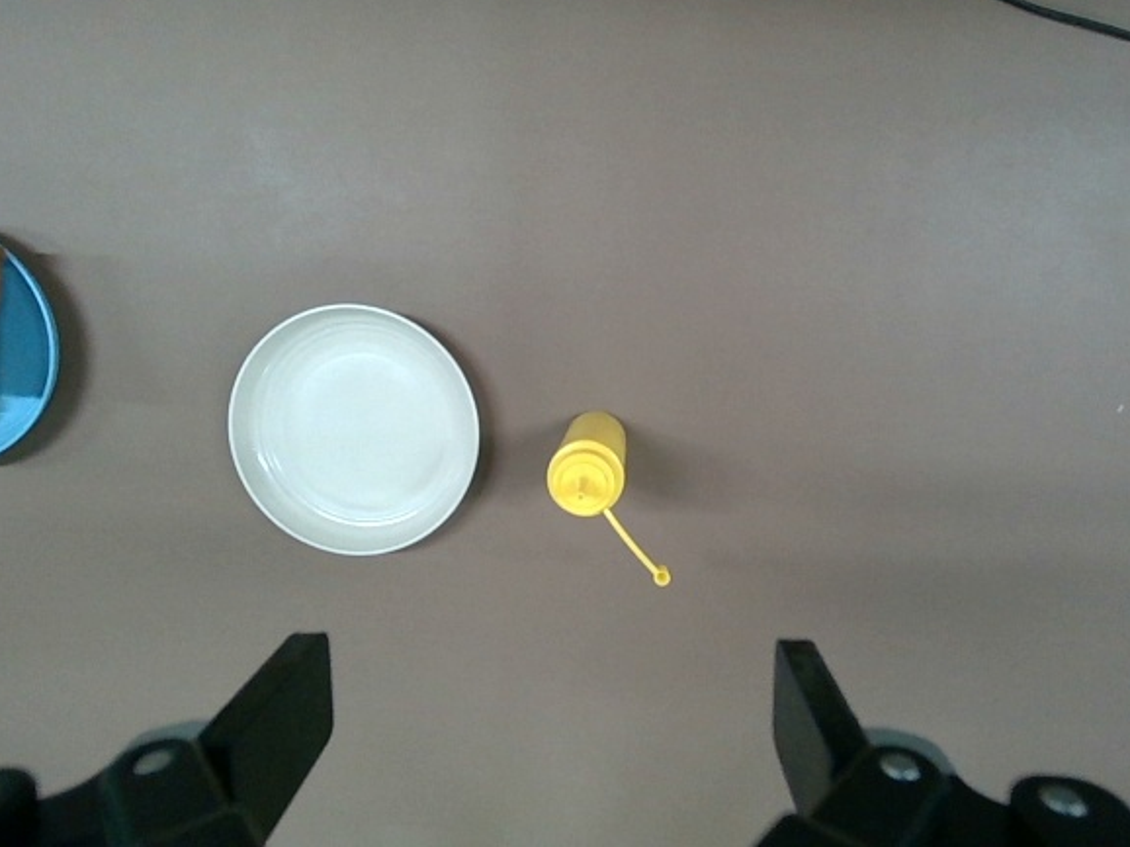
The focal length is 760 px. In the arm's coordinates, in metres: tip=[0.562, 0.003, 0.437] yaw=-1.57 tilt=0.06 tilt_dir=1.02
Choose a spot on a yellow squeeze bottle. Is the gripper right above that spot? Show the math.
Yellow squeeze bottle: at (589, 464)
Spot straight below the gripper: (617, 409)
Gap right in the image ≈ -0.012 m
Gap up in the image ≈ -0.015 m
Image right, in the arm's axes = (cos(yaw), sin(yaw)) = (cos(-1.57), sin(-1.57)) = (0.001, -1.000)
Image up, in the arm's axes = (-sin(yaw), cos(yaw)) = (1.000, 0.001)
Move = gap right × image right + gap up × image up = -0.012 × (0.001, -1.000) + (-0.015) × (1.000, 0.001) = (-0.015, 0.012) m
Target = tip + move = (0.562, 0.003) + (-0.015, 0.012) = (0.547, 0.015) m
Distance to move = √((-0.015)² + 0.012²) = 0.019 m
Lined up (within 0.02 m)? 0.019 < 0.02, so yes
